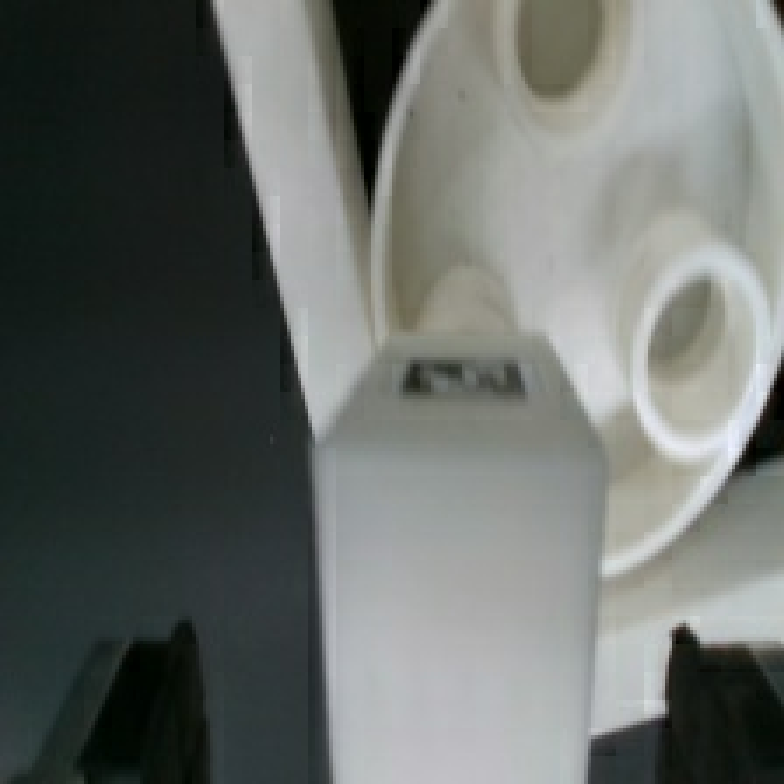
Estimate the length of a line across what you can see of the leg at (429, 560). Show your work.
True size: about 3.5 cm
Endpoints: (320, 560), (596, 560)
Size in pixels = 596 - 320 = 276 px
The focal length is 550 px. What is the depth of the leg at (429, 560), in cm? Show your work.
Depth = focal length * true size / size in pixels = 550 * 3.5 / 276 = 7.0 cm
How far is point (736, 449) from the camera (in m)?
0.15
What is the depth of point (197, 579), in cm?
20.0
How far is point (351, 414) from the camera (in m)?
0.08
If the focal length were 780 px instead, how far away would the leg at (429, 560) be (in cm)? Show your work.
Depth = focal length * true size / size in pixels = 780 * 3.5 / 276 = 9.9 cm
